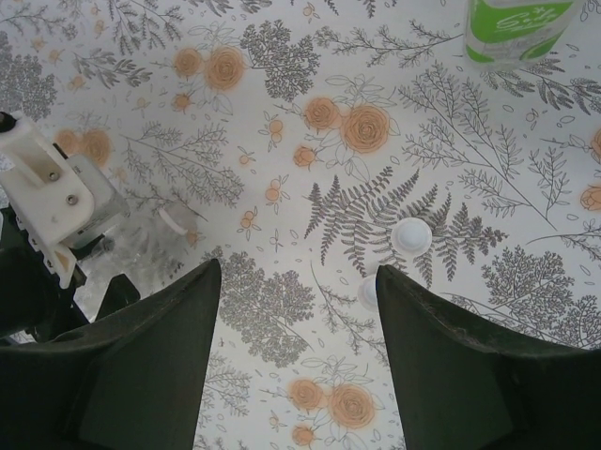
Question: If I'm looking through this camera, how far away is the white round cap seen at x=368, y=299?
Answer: 31.0cm.

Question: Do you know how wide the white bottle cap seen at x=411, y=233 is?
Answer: 3.0cm.

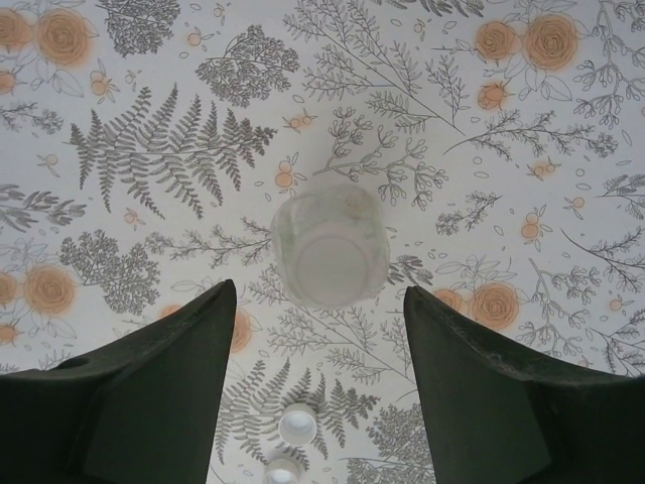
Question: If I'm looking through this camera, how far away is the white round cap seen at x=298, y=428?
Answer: 32.6cm.

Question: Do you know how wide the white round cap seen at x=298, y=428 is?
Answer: 3.1cm.

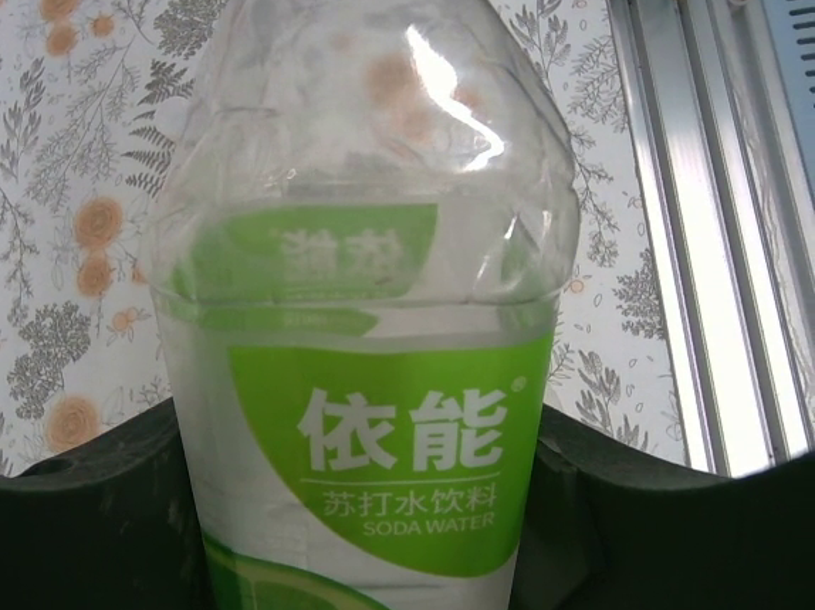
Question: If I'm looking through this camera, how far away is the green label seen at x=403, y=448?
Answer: 7.0cm.

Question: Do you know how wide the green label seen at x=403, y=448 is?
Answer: 3.7cm.

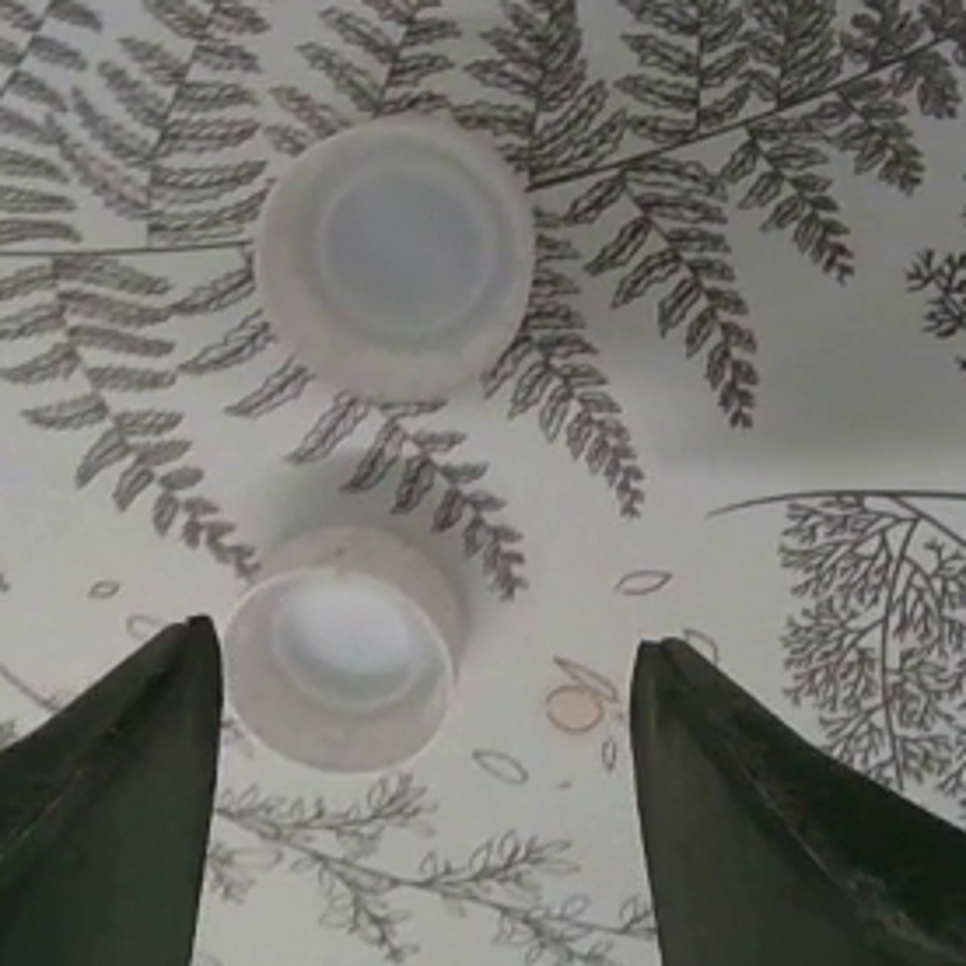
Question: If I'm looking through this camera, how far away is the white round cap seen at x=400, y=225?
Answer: 15.3cm.

